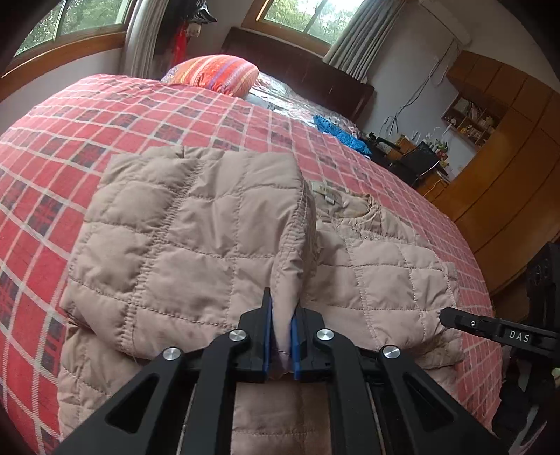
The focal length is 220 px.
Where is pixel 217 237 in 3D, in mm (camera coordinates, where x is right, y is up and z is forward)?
(-46, -2, 152)

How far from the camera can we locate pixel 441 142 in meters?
2.169

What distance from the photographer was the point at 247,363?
0.066 meters

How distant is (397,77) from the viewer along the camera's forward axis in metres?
1.841

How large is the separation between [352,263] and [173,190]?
16.9 centimetres

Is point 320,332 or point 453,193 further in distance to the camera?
point 453,193

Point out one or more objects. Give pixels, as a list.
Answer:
- bed [70, 114]

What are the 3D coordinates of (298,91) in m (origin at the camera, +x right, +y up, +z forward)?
(0.217, 1.681, 2.119)

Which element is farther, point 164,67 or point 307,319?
point 164,67

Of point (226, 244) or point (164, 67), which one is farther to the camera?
point (164, 67)

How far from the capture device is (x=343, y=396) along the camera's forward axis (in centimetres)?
4.7

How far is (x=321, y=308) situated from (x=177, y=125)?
13.44 inches

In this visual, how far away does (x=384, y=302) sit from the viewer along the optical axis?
15.7 centimetres

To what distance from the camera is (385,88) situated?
1.982 m

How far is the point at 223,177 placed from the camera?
19.6 cm

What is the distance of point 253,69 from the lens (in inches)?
47.49

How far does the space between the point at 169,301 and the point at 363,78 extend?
2777mm

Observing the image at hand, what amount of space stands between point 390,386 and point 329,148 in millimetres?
504
